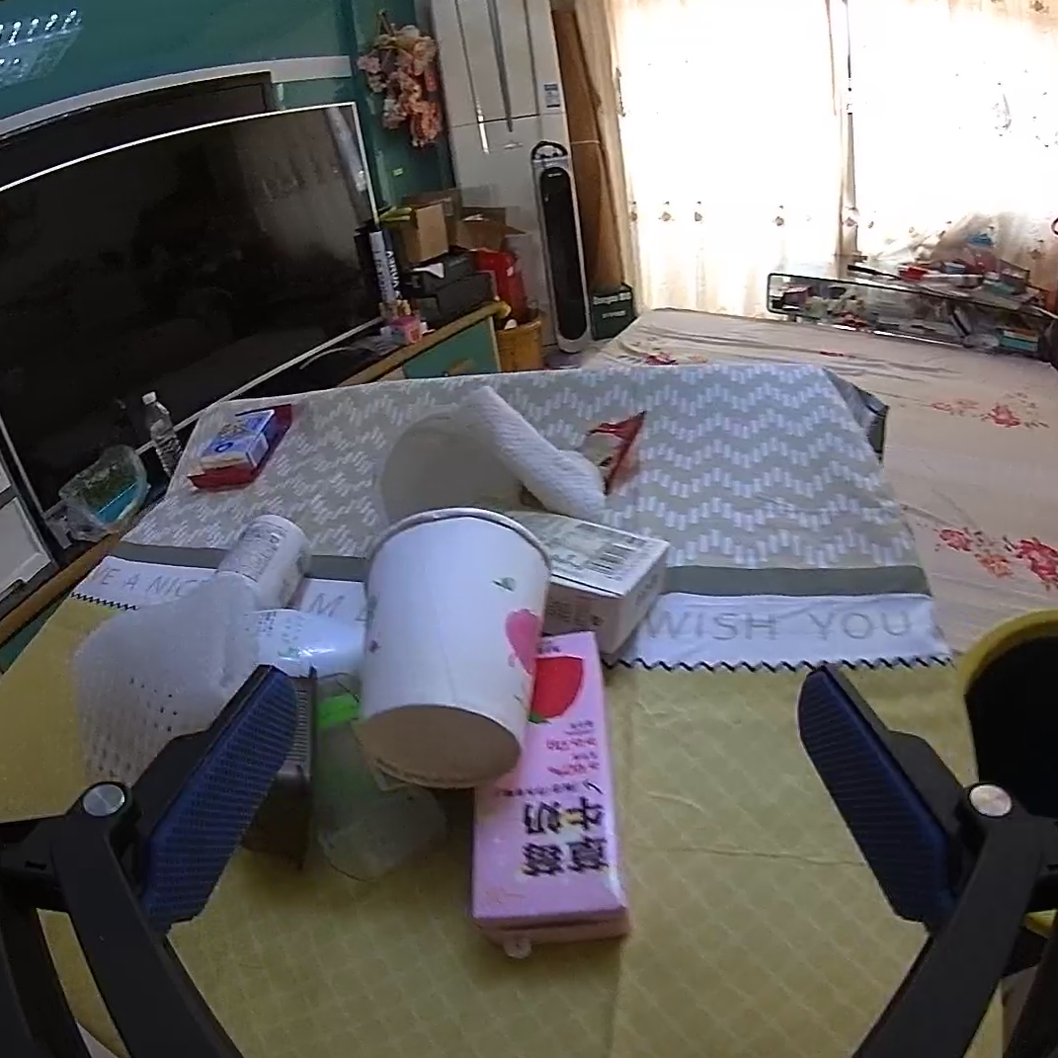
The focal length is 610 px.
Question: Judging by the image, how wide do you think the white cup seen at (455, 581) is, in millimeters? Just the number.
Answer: 63

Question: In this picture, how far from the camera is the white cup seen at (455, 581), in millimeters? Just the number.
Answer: 225

